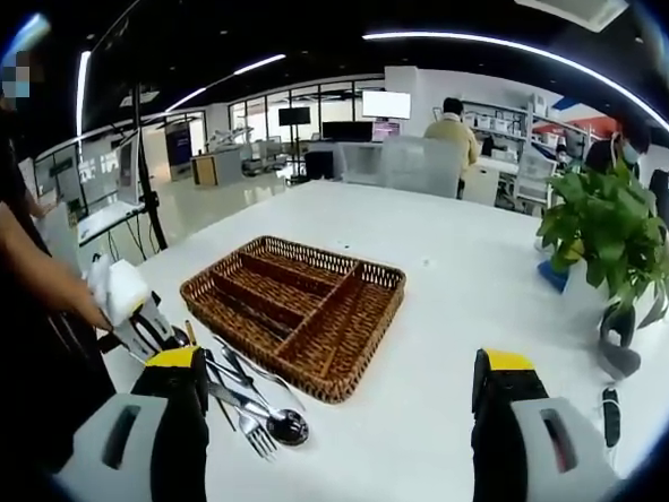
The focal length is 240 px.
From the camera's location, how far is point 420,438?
0.204 metres

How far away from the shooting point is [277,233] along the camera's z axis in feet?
2.258

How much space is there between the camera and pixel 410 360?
12.50 inches

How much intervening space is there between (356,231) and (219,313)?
0.438 metres

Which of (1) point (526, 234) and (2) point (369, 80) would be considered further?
(2) point (369, 80)

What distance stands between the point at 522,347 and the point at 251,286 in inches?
21.06

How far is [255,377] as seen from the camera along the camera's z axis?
0.949 feet

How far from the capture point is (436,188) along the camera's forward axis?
1114 mm

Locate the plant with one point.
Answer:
(607,236)

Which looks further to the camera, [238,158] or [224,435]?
[238,158]

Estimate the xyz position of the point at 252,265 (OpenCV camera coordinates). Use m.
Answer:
(-0.176, 0.031, 0.497)

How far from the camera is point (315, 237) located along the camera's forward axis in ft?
2.146

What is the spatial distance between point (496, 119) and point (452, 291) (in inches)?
194.40

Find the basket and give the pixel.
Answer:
(296, 304)

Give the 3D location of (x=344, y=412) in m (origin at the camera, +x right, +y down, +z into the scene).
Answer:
(0.012, 0.200, 0.247)

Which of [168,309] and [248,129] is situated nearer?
[168,309]

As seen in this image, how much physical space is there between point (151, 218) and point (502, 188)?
349.1cm

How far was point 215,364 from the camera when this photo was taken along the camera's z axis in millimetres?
300

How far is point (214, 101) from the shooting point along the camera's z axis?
527.6cm
